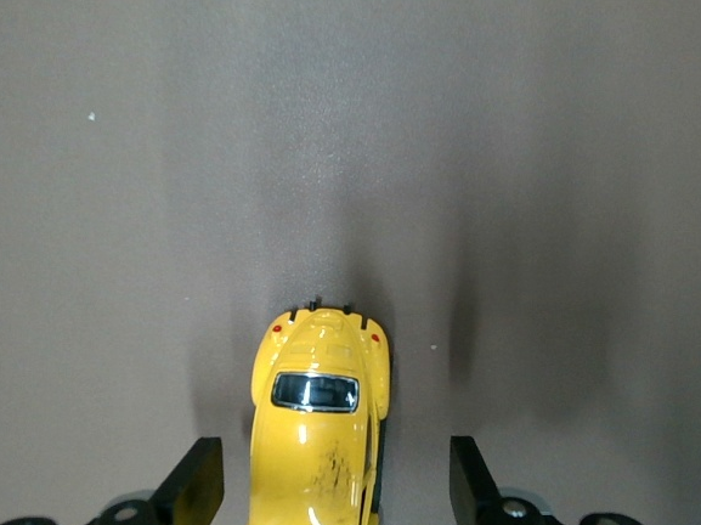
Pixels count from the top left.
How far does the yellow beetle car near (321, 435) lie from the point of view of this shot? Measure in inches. That's 5.3 in.
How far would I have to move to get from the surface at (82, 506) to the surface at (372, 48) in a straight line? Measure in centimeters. About 19.9 cm, straight-line.
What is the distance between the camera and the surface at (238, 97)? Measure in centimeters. It's about 16.1 cm away.
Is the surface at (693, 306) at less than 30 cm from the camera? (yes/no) yes
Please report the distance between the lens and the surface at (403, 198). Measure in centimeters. Around 15.9 cm.
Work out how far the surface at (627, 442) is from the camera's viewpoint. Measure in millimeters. It's roughly 161 mm from the lens.
